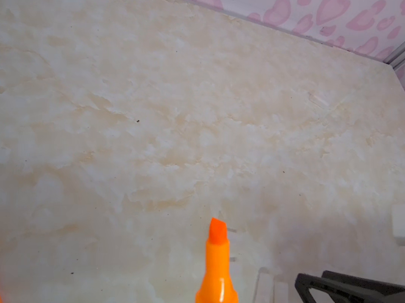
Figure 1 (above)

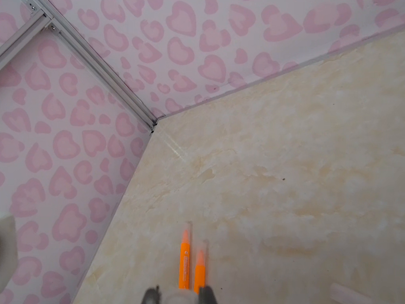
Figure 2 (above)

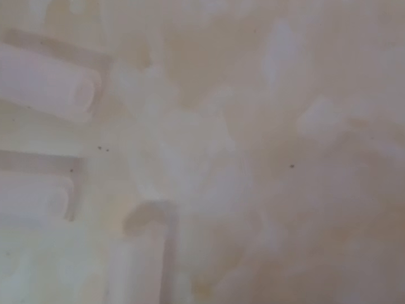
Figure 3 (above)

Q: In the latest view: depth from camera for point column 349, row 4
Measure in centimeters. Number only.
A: 10.6
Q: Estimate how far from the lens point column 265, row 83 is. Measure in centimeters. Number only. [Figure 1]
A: 45.4
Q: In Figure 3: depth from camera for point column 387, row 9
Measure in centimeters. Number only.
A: 10.4
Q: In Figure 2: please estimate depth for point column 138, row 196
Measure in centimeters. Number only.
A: 62.4
